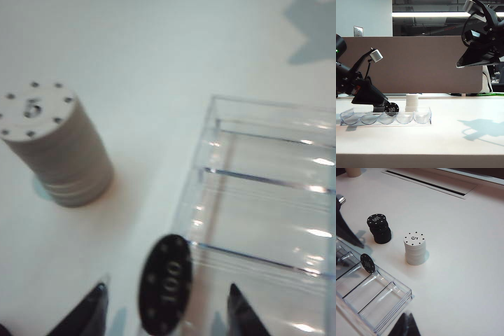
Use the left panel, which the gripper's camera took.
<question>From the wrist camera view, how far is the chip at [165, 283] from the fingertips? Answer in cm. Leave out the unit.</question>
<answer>2.5</answer>
